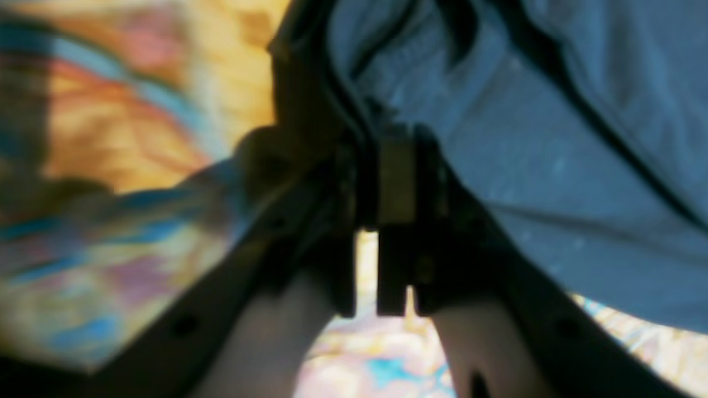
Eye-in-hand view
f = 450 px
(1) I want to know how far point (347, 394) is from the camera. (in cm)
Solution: 14.4
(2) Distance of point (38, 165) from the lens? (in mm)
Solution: 96
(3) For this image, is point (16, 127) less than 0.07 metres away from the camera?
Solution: No.
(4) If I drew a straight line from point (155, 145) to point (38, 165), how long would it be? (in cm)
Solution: 2.2
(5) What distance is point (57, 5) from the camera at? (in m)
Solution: 0.089
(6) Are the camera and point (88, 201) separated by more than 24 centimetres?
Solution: No.
